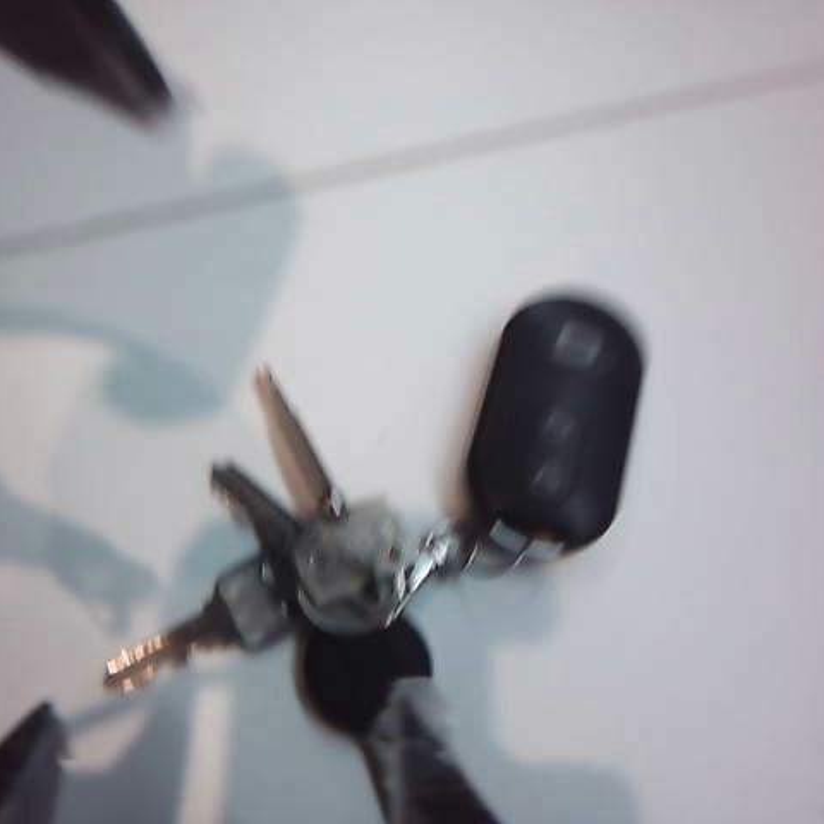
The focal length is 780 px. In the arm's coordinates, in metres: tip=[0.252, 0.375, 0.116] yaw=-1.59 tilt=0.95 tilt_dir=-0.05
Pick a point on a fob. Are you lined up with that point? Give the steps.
Fob: pixel (553, 433)
Going straight down, the gripper lands at: (249, 725)
Error right in the picture: about 0.066 m
Error up in the picture: about 0.062 m
Picture right, in the arm's axes = (cos(yaw), sin(yaw)) = (cos(-1.59), sin(-1.59)) = (-0.019, -1.000)
Picture up, in the arm's axes = (-sin(yaw), cos(yaw)) = (1.000, -0.019)
Move = error right * picture right + error up * picture up = 0.066 * (-0.019, -1.000) + 0.062 * (1.000, -0.019) = (0.061, -0.067) m
Target = tip + move = (0.252, 0.375) + (0.061, -0.067) = (0.313, 0.308) m
Length of the move = sqrt(0.061^2 + (-0.067)^2) = 0.091 m
Lined up (within 0.02 m)? 0.091 >= 0.02, so no
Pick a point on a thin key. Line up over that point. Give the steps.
Thin key: pixel (244, 617)
Going straight down, the gripper lands at: (249, 725)
Error right in the picture: about -0.002 m
Error up in the picture: about 0.023 m
Picture right, in the arm's axes = (cos(yaw), sin(yaw)) = (cos(-1.59), sin(-1.59)) = (-0.019, -1.000)
Picture up, in the arm's axes = (-sin(yaw), cos(yaw)) = (1.000, -0.019)
Move = error right * picture right + error up * picture up = -0.002 * (-0.019, -1.000) + 0.023 * (1.000, -0.019) = (0.023, 0.002) m
Target = tip + move = (0.252, 0.375) + (0.023, 0.002) = (0.275, 0.377) m
Length of the move = sqrt(0.023^2 + 0.002^2) = 0.023 m
Lined up before the move (within 0.02 m)? 0.023 >= 0.02, so no
